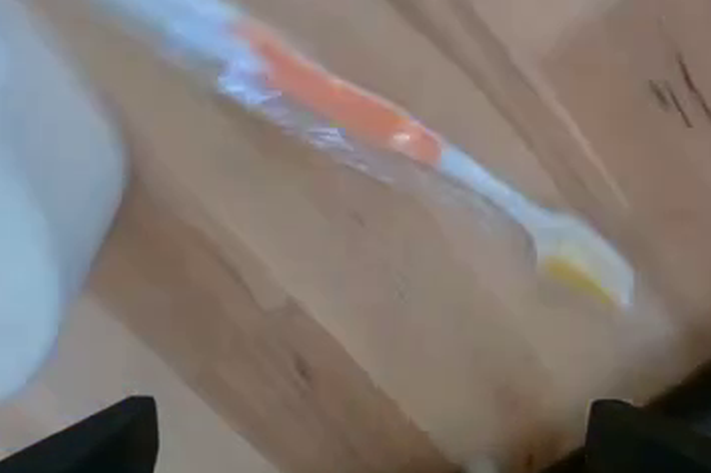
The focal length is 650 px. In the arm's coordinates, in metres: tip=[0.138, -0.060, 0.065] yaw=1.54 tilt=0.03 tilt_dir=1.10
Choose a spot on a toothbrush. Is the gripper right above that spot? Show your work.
Toothbrush: pixel (204, 28)
Where the gripper would land: (344, 274)
Error right in the picture: about -0.037 m
Error up in the picture: about 0.066 m
Picture right, in the arm's axes = (cos(yaw), sin(yaw)) = (cos(1.54), sin(1.54)) = (0.031, 1.000)
Picture up, in the arm's axes = (-sin(yaw), cos(yaw)) = (-1.000, 0.031)
Move = error right * picture right + error up * picture up = -0.037 * (0.031, 1.000) + 0.066 * (-1.000, 0.031) = (-0.067, -0.035) m
Target = tip + move = (0.138, -0.060) + (-0.067, -0.035) = (0.071, -0.095) m
Length of the move = sqrt((-0.067)^2 + (-0.035)^2) = 0.076 m
Lined up (within 0.02 m)? 0.076 >= 0.02, so no
